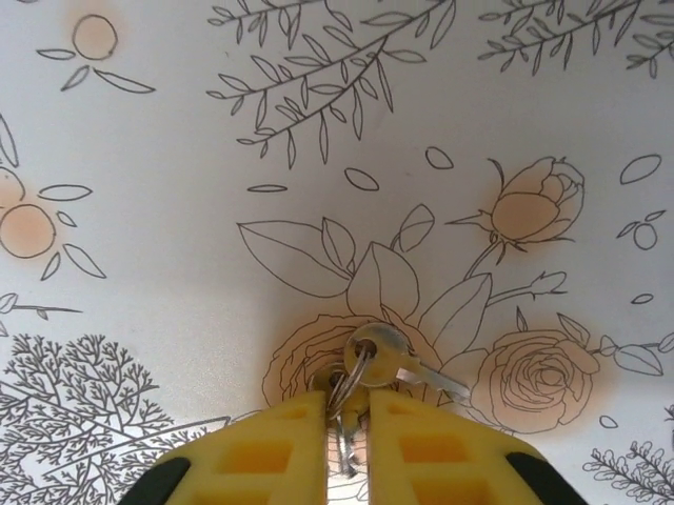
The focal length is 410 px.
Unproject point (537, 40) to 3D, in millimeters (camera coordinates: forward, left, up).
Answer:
(75, -37, 39)

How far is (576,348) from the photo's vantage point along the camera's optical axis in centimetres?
8.9

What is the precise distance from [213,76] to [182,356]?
60 mm

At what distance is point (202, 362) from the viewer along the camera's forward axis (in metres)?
0.092

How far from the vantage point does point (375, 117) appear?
7.9 cm

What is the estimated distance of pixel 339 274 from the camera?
0.086 m

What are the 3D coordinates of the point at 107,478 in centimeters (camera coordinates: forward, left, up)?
(10.0, 5.7, -5.6)

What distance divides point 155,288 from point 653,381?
11.2 cm

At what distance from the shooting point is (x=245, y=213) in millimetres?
84

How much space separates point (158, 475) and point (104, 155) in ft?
0.198

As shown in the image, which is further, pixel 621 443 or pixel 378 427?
pixel 621 443

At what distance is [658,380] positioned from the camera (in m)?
0.090

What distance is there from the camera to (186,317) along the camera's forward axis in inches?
3.53

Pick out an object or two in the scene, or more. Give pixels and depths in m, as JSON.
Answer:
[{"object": "key", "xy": [384, 357], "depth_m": 0.090}]

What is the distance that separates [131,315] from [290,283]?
36 mm

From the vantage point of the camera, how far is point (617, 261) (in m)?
0.084
